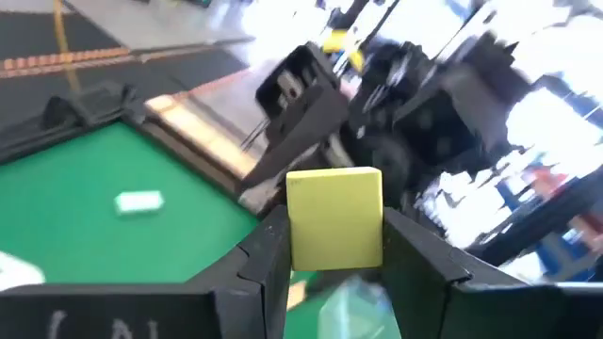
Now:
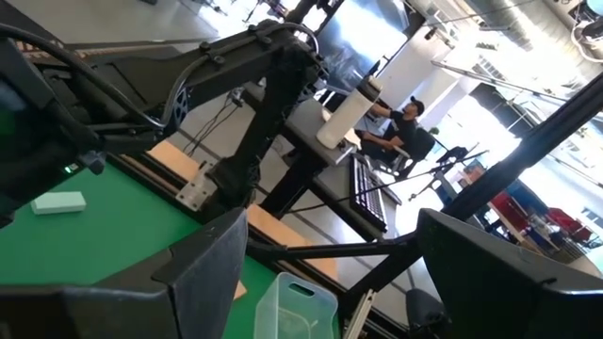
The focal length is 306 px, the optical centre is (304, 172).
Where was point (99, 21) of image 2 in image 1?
[158, 25]
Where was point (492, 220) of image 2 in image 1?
hidden
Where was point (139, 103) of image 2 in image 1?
moved
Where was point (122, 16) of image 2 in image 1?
[179, 20]
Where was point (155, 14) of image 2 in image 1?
[207, 16]
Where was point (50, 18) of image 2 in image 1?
[118, 26]
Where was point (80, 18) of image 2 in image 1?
[143, 24]
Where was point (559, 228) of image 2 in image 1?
out of view
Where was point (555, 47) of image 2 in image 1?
out of view
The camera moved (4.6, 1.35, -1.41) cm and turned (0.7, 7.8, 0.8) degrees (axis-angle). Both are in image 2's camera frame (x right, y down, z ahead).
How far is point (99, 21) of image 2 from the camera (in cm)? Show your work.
Same point in image 1: (158, 25)
Lens distortion: small
With the camera's turn undone = (158, 25) rotated by (-0.7, -7.8, -0.8) degrees = (102, 21)
Disparity in x = 102 − 99 = 3 px, too small to triangulate
Depth ≈ 285.6 cm
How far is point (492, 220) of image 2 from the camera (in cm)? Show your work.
Same point in image 1: hidden, so can't triangulate
Depth ≈ 329.0 cm
